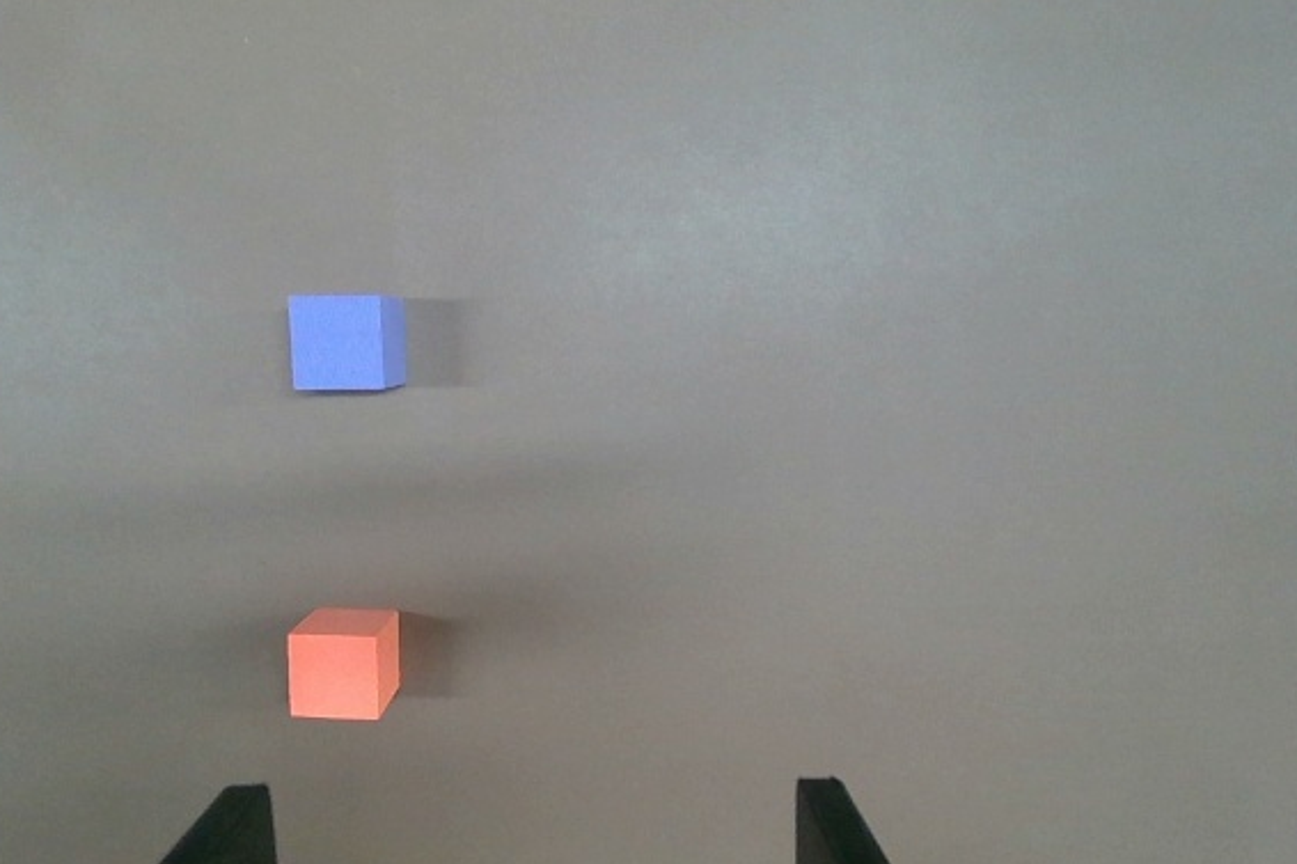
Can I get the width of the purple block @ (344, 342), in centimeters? About 7.9 cm, judging by the image.
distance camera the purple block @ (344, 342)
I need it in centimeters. Approximately 56.8 cm.
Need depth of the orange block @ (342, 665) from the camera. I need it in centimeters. About 60.7 cm from the camera.
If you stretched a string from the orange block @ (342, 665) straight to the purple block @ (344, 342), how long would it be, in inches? Somewhere around 8.6 in.
